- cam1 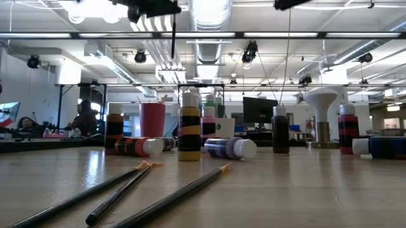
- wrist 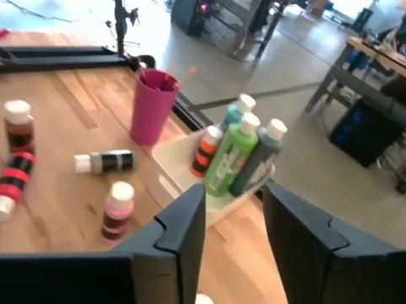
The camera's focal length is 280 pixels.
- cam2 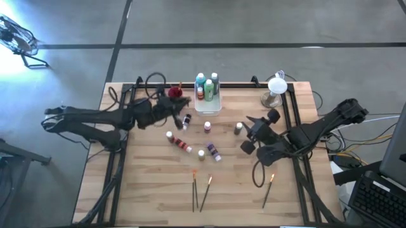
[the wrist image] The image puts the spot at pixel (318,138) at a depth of 260 cm.
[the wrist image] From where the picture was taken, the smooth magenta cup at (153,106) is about 48 cm away.
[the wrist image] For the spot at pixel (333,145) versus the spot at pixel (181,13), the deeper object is the spot at pixel (181,13).
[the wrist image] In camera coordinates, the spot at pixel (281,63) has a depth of 382 cm.
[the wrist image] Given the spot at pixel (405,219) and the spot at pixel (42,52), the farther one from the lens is the spot at pixel (405,219).
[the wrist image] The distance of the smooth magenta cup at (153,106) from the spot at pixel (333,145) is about 250 cm.
